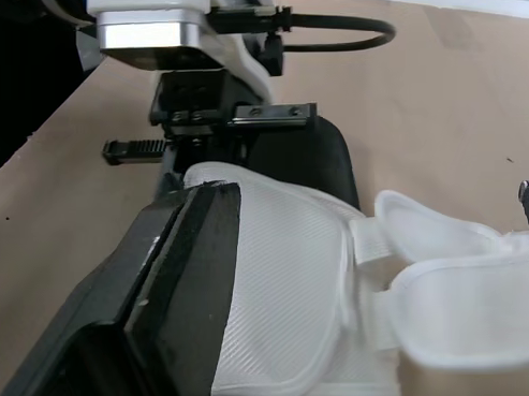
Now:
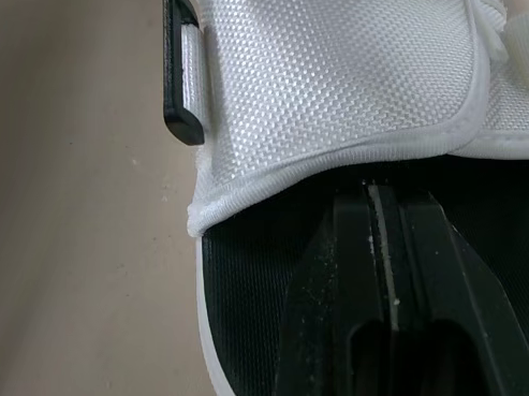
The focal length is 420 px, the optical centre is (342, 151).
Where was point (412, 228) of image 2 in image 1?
out of view
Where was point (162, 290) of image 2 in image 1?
out of view
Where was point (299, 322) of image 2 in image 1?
on the gripper
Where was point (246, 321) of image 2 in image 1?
out of view
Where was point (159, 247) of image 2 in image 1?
out of view
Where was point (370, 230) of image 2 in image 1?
out of view
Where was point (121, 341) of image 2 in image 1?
out of view
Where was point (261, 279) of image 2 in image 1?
out of view
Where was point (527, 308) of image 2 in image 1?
out of view
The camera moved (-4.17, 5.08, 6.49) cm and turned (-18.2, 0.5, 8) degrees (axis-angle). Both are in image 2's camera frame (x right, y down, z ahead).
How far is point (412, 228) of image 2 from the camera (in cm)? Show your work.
Same point in image 1: out of view, so can't triangulate
Estimated depth ≈ 6.9 cm
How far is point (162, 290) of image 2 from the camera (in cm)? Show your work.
Same point in image 1: out of view, so can't triangulate
Estimated depth ≈ 12.2 cm
